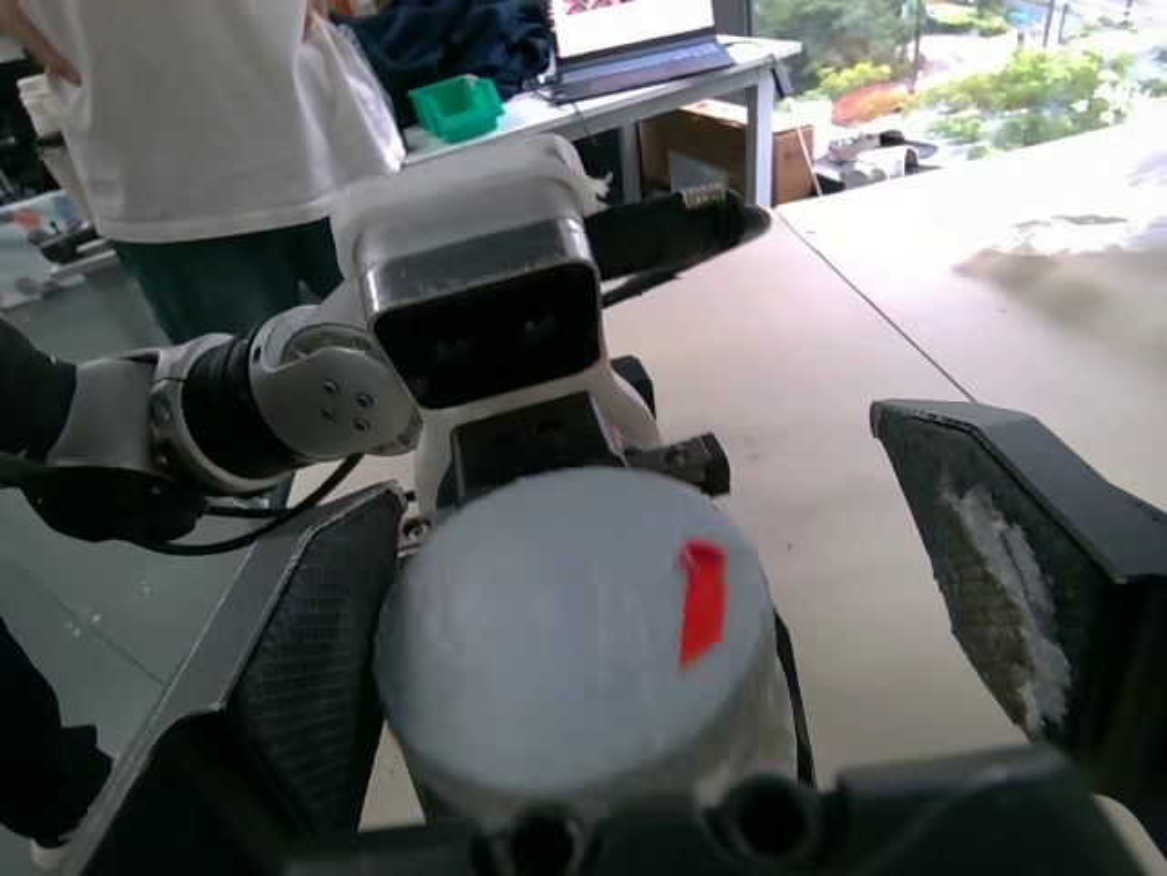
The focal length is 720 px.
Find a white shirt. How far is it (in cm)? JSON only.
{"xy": [212, 123], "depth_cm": 90.6}
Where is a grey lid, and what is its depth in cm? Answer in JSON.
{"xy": [533, 676], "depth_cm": 7.8}
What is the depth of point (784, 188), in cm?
138.5
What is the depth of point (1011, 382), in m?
0.387
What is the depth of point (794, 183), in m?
1.384
